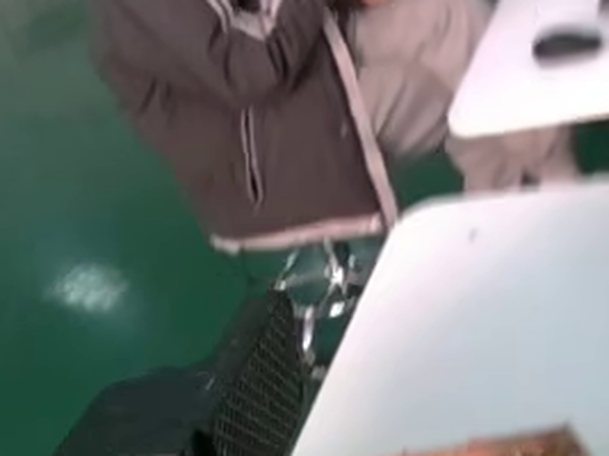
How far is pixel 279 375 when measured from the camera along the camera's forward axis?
6.05 inches

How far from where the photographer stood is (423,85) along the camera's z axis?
2.363 meters

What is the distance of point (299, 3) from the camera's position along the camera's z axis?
7.083 ft

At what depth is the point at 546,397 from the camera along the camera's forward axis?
744 millimetres

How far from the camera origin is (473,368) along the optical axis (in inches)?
31.04

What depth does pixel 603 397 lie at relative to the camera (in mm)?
729

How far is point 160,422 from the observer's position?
0.126 meters
